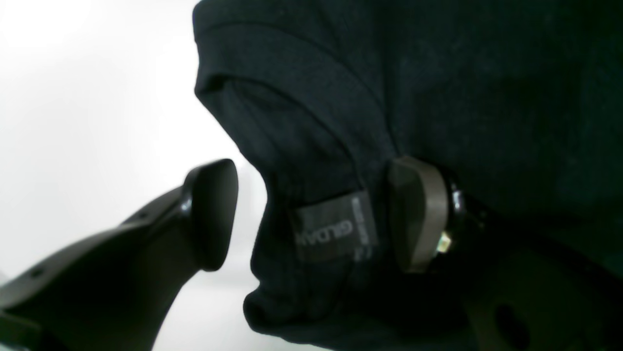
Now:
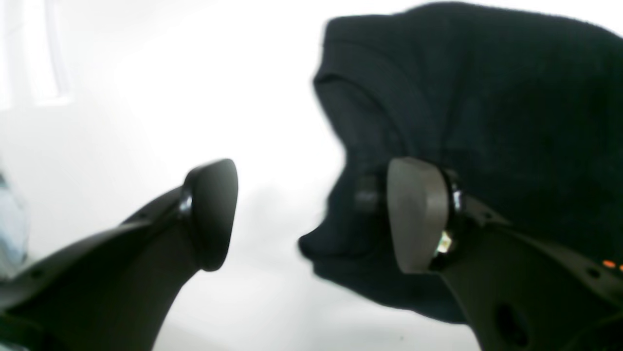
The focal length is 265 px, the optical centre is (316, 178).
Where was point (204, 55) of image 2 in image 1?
out of view
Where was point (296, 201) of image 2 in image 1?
[200, 145]
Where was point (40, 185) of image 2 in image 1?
out of view
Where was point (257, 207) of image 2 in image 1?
[147, 158]
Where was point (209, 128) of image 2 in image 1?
[60, 33]
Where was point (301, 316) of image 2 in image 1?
[223, 306]
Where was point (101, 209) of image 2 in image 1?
out of view
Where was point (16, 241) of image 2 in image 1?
out of view
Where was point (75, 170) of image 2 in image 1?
out of view
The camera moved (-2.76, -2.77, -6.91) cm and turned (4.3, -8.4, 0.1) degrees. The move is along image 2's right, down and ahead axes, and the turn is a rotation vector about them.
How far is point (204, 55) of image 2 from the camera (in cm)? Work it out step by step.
Same point in image 1: out of view, so can't triangulate
Estimated depth ≈ 22.5 cm
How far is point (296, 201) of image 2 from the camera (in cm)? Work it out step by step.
Same point in image 1: (200, 145)
Lens distortion: small
Without the rotation = (200, 145) rotated by (-4.3, 8.4, -0.1) degrees = (244, 166)
Parallax in x = 244 − 296 = -52 px
Pixels from centre = 244 − 316 = -72 px
Depth = (focal length × move right − pixels from centre × move ahead) / parallax = (265 × (-2.76) − (-72) × (-6.91)) / (-52) = (-731.4 − 497.52) / (-52) = -1228.92 / (-52) = 23.6 cm
